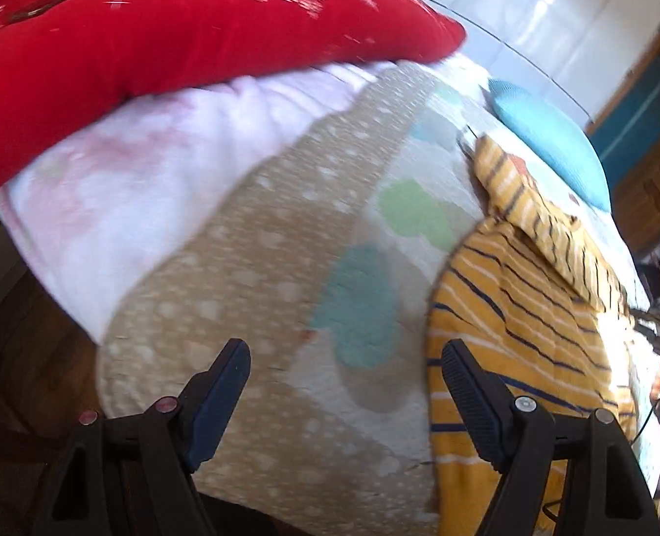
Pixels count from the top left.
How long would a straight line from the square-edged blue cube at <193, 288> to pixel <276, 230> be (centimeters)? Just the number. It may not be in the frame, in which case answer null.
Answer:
null
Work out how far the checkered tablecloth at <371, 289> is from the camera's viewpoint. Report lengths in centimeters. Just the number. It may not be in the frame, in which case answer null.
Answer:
null
Can you tell if the quilt at <270, 276> is more than 8 centimetres away from the camera? True or false? It may not be in the frame, in which case answer null.
Answer:
True.
